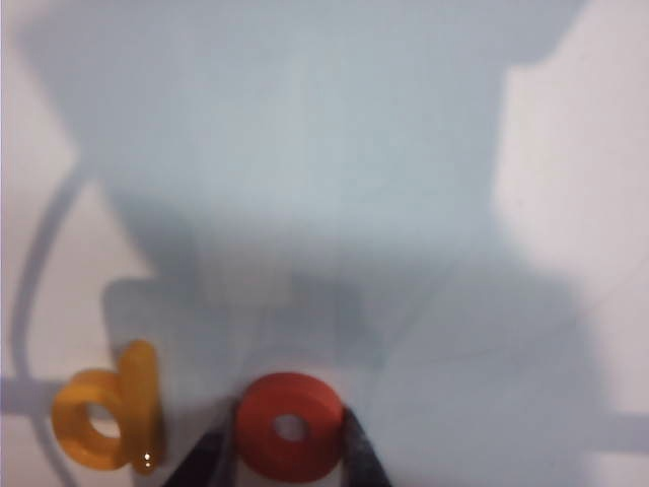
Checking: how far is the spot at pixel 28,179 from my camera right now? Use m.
0.085 meters.

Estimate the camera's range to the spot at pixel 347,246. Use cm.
8.6 centimeters.

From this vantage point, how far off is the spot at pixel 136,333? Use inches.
3.7 inches.

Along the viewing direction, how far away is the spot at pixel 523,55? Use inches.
2.9 inches.

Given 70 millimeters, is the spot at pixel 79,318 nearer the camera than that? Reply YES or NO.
NO.

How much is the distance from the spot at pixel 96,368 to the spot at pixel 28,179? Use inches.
1.6 inches.

